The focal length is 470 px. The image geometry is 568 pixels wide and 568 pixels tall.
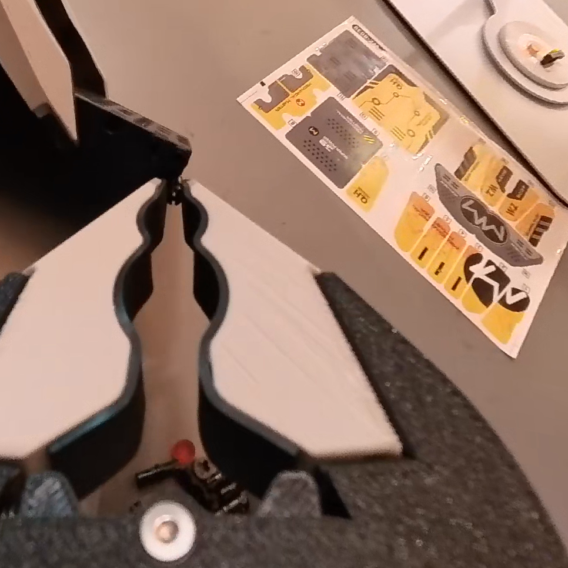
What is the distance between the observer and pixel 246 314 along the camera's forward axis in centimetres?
8.9

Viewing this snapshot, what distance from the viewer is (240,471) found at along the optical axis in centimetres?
7.8

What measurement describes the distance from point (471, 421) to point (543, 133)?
334 mm

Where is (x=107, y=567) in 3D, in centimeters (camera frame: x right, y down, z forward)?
(-1.9, 2.9, 5.0)

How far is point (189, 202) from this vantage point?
123 millimetres

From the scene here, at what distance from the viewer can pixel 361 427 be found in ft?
0.243

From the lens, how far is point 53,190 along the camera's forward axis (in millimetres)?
183

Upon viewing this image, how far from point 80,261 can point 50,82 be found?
0.233 feet

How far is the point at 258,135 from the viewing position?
0.247 metres

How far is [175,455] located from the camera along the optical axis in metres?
0.174

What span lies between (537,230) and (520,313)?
6.4 centimetres

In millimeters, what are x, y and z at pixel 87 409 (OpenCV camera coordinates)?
(-29, 18, 67)

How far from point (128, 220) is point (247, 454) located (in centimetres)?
6.0

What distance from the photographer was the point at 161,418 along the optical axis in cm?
17.8

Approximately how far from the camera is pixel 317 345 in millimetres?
85

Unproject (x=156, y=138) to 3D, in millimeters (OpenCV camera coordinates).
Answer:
(-43, -49, 148)
